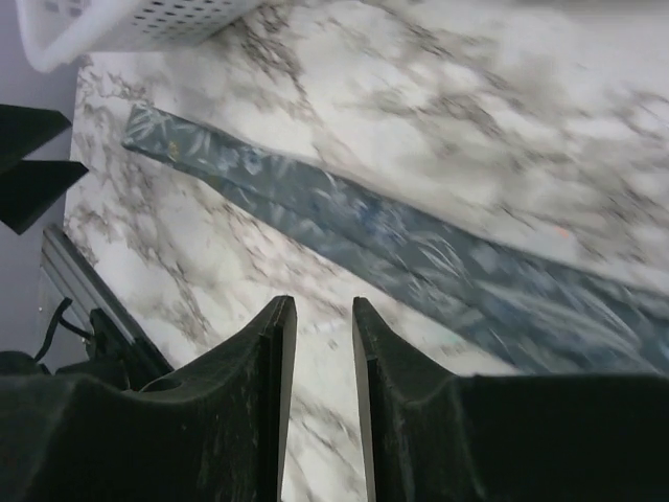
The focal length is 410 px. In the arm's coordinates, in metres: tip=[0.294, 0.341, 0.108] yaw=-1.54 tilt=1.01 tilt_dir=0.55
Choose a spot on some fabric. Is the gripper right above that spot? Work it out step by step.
Fabric: at (547, 316)
Going straight down, the gripper lands at: (433, 283)
Error right in the image ≈ 0.056 m
Error up in the image ≈ -0.012 m
Image right, in the arm's axes = (cos(yaw), sin(yaw)) = (cos(-1.54), sin(-1.54)) = (0.031, -1.000)
Image up, in the arm's axes = (-sin(yaw), cos(yaw)) = (1.000, 0.031)
Move = error right × image right + error up × image up = 0.056 × (0.031, -1.000) + (-0.012) × (1.000, 0.031) = (-0.010, -0.056) m
New position = tip + move = (0.294, 0.341) + (-0.010, -0.056) = (0.284, 0.285) m
Length of the move = √((-0.010)² + (-0.056)²) = 0.057 m
Lined up (within 0.02 m)? 0.057 ≥ 0.02, so no
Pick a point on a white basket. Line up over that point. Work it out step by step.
White basket: at (193, 20)
Going straight down, the gripper lands at: (433, 283)
Error right in the image ≈ -0.144 m
Error up in the image ≈ 0.168 m
Image right, in the arm's axes = (cos(yaw), sin(yaw)) = (cos(-1.54), sin(-1.54)) = (0.031, -1.000)
Image up, in the arm's axes = (-sin(yaw), cos(yaw)) = (1.000, 0.031)
Move = error right × image right + error up × image up = -0.144 × (0.031, -1.000) + 0.168 × (1.000, 0.031) = (0.164, 0.149) m
New position = tip + move = (0.294, 0.341) + (0.164, 0.149) = (0.458, 0.490) m
Length of the move = √(0.164² + 0.149²) = 0.222 m
Lined up before moving (within 0.02 m)? 0.222 ≥ 0.02, so no
